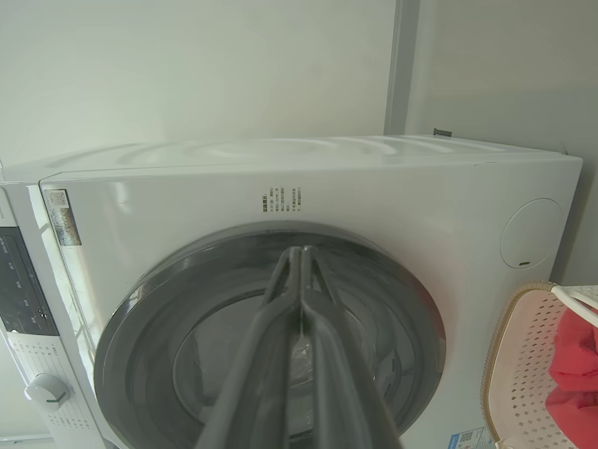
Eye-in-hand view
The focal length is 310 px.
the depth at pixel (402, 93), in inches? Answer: 37
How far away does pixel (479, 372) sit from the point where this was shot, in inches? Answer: 20
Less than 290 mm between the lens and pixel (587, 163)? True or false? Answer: False.
